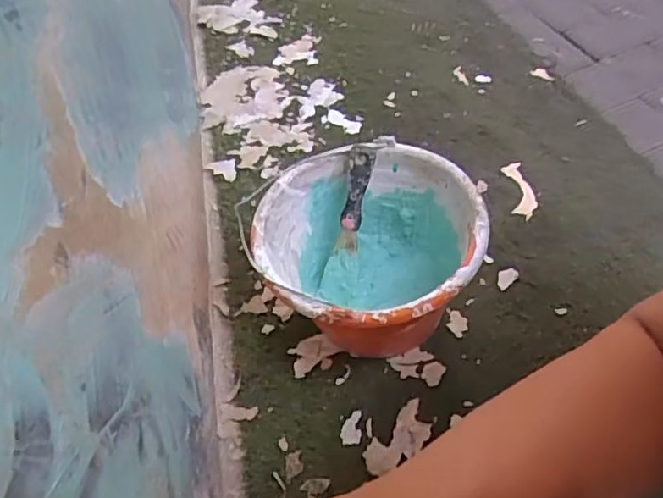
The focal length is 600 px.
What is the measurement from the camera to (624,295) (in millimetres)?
708

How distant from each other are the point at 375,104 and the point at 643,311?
71.6cm

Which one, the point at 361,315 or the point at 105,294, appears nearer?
the point at 105,294

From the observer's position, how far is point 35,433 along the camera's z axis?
0.321 meters

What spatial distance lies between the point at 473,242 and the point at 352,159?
7.01 inches

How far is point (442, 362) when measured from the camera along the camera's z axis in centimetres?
68.8

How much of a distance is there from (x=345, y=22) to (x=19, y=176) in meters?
0.924

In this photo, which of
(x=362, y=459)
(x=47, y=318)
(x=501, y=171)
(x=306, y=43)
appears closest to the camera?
(x=47, y=318)

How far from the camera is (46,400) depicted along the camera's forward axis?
33.8 centimetres

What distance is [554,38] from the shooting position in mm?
1075

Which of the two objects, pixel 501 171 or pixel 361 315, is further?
pixel 501 171

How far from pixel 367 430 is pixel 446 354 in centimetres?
12.9

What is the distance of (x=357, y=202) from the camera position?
70.6 cm

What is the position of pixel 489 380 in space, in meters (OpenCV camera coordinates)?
(0.180, 0.149, 0.673)

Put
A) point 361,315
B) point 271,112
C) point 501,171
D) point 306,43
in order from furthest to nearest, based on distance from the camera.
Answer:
point 306,43
point 271,112
point 501,171
point 361,315

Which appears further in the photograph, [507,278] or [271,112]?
[271,112]

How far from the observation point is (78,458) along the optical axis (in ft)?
1.166

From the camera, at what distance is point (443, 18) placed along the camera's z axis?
115.8 centimetres

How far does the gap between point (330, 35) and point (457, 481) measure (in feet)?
3.341

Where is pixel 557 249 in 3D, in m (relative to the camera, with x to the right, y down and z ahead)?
(0.298, 0.001, 0.772)

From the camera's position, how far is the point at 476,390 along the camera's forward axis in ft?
2.189

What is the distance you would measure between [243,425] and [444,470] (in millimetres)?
429

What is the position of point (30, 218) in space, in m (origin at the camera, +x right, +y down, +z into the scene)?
(-0.179, -0.019, 0.370)
